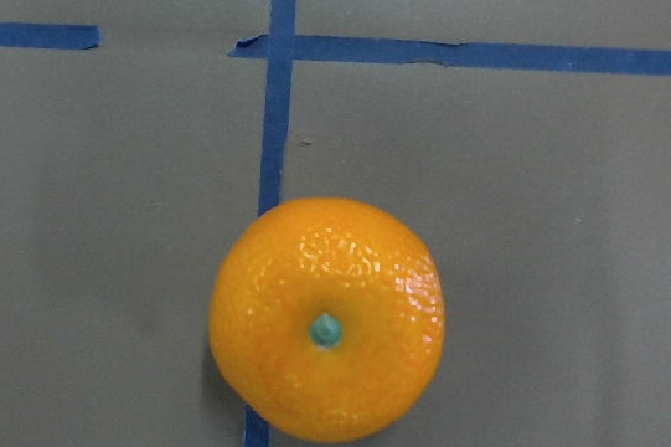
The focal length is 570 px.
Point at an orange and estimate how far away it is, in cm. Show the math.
Pixel: (328, 323)
Edge pixels: (210, 319), (443, 319)
Size in pixels = 443 - 210 = 233 px
Real size: about 7.0 cm
Depth = focal length * real size / size in pixels = 570 * 7.0 / 233 = 17.1 cm
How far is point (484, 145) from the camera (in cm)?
22.0
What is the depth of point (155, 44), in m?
0.23
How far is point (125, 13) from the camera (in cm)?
22.7
